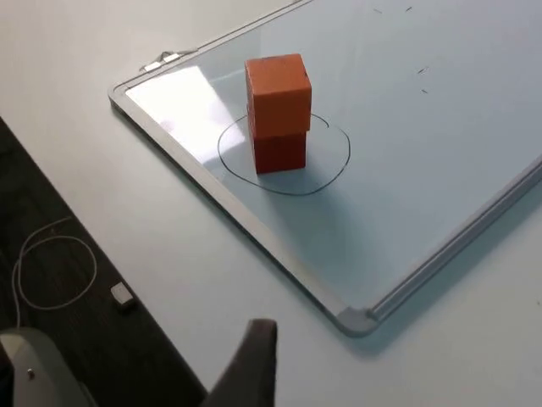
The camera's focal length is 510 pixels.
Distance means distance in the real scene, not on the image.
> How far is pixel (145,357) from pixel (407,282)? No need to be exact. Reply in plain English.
The distance is about 1059mm.
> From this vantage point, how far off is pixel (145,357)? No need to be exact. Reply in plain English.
Pixel (145,357) sits about 1354mm away.
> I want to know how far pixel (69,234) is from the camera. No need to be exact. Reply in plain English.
Roughly 1610mm from the viewpoint.
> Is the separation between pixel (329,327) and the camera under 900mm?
Yes
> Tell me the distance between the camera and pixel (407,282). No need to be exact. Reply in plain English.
The depth is 442mm.
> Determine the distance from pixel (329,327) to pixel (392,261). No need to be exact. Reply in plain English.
The distance is about 85mm.
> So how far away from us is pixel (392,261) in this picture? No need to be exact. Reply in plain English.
Maybe 455mm.
